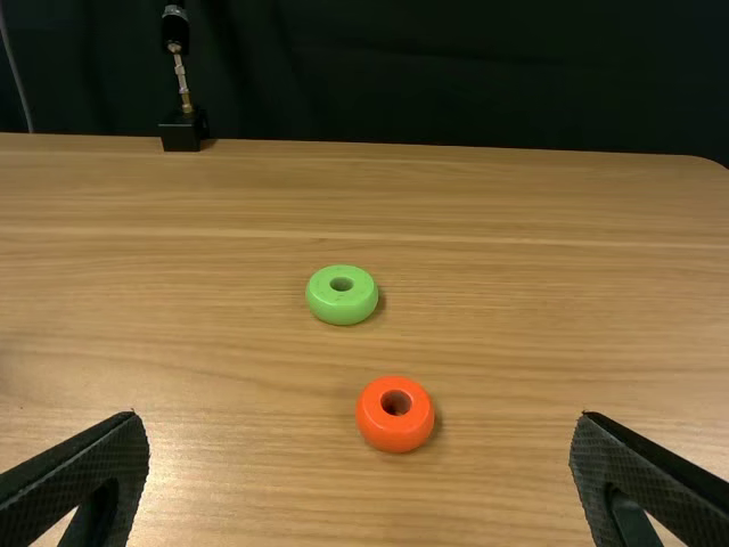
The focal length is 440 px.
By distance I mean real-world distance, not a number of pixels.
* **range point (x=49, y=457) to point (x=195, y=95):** 731 mm
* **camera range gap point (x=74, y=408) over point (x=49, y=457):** 187 mm
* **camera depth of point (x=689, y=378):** 287 mm
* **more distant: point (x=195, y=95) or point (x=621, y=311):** point (x=195, y=95)
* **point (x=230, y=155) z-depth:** 552 mm
